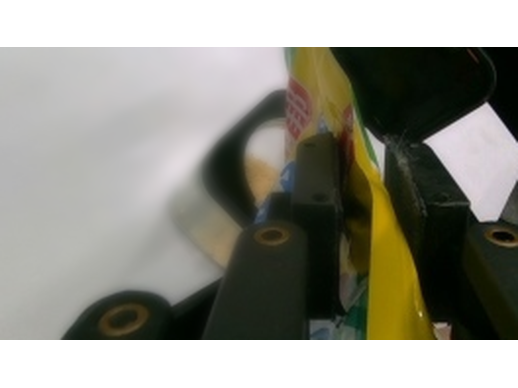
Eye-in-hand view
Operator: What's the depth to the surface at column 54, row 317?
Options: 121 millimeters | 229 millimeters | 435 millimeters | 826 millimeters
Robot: 229 millimeters
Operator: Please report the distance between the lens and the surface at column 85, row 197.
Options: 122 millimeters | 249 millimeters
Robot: 249 millimeters
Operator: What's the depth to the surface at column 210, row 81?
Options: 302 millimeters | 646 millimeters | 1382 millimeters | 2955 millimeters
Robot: 302 millimeters
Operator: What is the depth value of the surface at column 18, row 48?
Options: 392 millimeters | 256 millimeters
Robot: 256 millimeters
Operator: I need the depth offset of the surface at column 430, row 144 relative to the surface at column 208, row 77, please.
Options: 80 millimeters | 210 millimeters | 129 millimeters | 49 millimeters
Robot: 80 millimeters
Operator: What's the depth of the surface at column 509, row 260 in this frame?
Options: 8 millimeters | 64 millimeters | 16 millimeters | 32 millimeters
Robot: 64 millimeters
